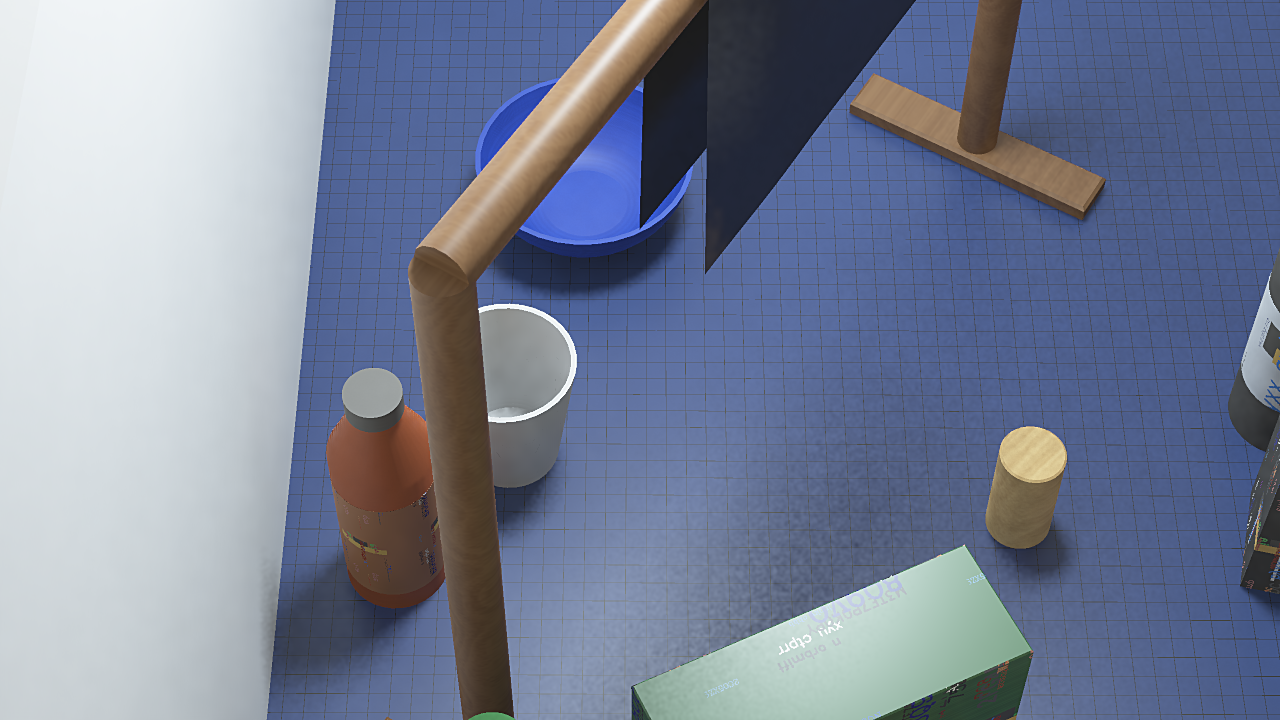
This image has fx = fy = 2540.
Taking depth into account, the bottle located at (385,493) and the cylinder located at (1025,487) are 34 centimetres apart.
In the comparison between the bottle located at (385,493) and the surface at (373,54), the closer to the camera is the bottle located at (385,493).
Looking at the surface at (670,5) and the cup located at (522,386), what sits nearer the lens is the surface at (670,5).
